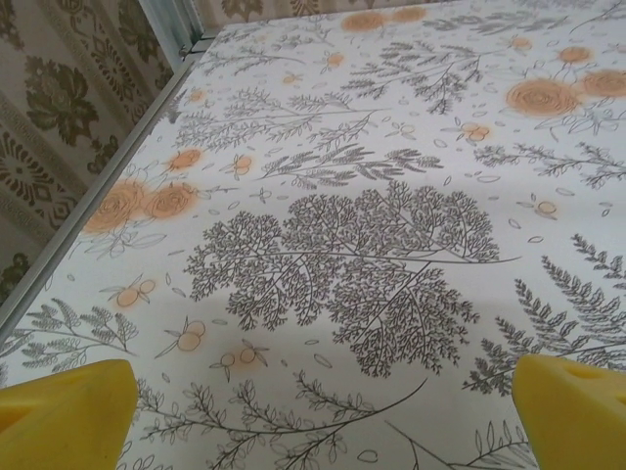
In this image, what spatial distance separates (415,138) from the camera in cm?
23.4

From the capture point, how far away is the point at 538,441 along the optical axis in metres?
0.085

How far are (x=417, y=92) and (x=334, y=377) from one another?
201 mm

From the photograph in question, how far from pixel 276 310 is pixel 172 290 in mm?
58

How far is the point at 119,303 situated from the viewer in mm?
196

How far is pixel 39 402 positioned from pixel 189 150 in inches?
8.72

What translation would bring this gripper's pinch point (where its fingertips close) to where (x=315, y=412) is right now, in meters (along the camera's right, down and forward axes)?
(-0.002, 0.034, 0.053)

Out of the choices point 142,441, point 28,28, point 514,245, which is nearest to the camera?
point 142,441

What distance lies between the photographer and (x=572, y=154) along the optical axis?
20.4 centimetres

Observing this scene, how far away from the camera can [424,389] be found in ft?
0.475

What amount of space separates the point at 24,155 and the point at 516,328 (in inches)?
13.69

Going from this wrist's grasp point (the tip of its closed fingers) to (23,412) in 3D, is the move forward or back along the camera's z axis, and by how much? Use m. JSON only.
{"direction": "back", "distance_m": 0.024}

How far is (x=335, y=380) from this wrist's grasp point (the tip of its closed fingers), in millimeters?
64

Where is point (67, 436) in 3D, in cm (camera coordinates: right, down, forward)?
(-4.7, 3.8, 7.1)

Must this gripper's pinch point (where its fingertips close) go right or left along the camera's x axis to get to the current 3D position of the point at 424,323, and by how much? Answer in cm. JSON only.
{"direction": "right", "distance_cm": 4.4}

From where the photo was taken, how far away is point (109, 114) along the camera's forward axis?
1.194 feet

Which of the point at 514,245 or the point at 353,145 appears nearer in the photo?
the point at 514,245

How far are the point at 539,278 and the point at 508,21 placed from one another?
0.242 m

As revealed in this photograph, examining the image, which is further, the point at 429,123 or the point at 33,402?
the point at 429,123

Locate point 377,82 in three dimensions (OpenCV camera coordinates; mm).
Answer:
(45, -113, 280)

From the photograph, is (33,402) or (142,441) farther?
(142,441)

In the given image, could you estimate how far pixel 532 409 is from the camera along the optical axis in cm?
8.6

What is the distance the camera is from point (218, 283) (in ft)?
0.632

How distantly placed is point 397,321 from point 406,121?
0.139 metres

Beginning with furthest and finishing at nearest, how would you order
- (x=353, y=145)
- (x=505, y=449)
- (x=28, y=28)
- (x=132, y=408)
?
(x=28, y=28)
(x=353, y=145)
(x=505, y=449)
(x=132, y=408)

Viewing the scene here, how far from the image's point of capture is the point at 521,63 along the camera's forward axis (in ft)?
0.865

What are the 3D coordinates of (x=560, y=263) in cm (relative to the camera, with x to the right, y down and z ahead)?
(10.8, 1.2, 16.7)
